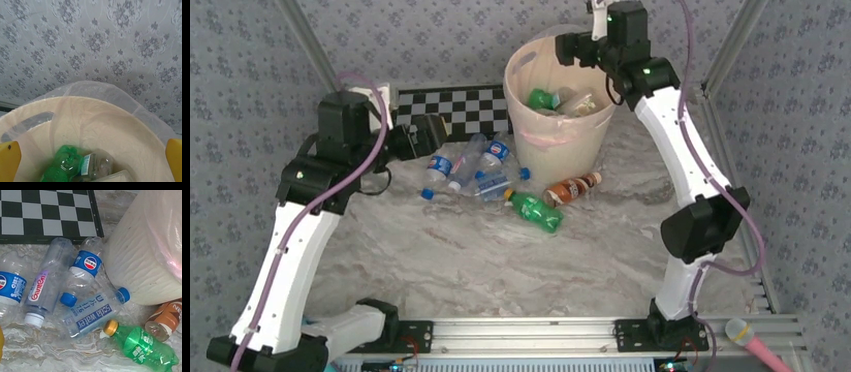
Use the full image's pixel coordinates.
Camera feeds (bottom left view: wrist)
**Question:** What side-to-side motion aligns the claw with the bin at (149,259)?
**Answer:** 6.6cm to the right

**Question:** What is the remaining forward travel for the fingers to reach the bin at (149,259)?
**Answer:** 26.2cm

